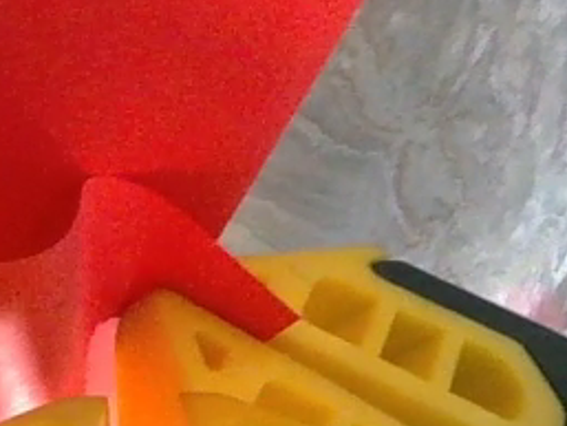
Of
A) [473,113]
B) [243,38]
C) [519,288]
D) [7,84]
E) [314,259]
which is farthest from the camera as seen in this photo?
[519,288]

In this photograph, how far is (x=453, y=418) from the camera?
0.425ft

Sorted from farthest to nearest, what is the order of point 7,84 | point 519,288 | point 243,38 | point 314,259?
point 519,288 → point 314,259 → point 243,38 → point 7,84

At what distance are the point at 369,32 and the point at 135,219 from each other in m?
0.059

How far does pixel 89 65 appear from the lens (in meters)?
0.100

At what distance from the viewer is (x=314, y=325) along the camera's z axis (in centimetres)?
14.6

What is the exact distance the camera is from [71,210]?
112 mm

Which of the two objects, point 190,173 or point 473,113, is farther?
point 473,113

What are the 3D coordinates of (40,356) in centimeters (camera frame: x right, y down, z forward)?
(-3.3, 2.0, 11.9)

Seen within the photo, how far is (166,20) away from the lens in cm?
10.6

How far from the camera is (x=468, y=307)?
0.147 metres

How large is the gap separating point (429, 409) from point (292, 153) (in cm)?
5.1

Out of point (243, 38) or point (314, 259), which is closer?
point (243, 38)

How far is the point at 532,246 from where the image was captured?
355 millimetres

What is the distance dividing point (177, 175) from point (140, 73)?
2.2 cm

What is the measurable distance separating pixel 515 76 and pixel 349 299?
0.358 ft

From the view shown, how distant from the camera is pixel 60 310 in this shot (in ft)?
0.386

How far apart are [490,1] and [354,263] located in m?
0.075

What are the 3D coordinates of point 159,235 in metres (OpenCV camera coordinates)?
(-0.018, 0.003, 0.125)

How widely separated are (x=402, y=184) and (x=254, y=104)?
8.6 cm

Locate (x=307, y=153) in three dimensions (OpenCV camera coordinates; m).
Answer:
(0.004, -0.011, 0.163)

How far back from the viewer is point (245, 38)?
0.120m

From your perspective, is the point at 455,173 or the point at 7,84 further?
the point at 455,173
